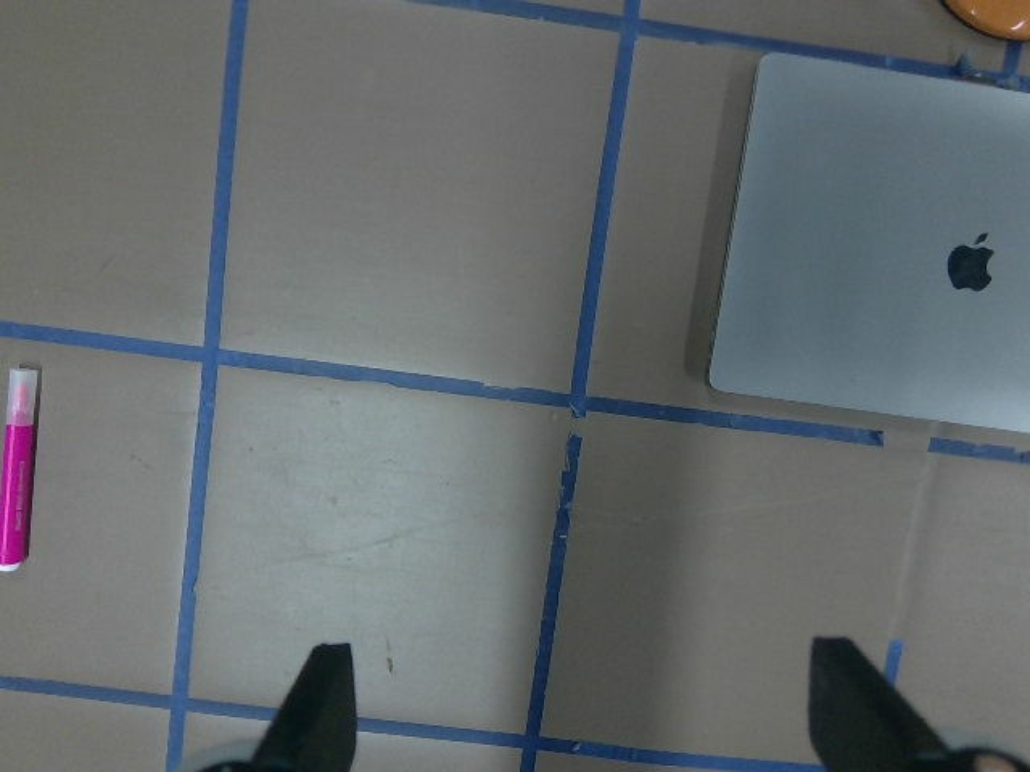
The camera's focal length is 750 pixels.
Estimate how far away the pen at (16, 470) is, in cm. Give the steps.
True span: about 13.4 cm
Opposite edges: (11, 570), (22, 368)
Span in pixels = sqrt((22 - 11)^2 + (570 - 368)^2) = 202 px
Depth = focal length * true span / span in pixels = 750 * 13.4 / 202 = 49.8 cm
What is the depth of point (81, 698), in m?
0.508
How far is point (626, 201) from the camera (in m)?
0.479
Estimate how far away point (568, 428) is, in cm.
49.5
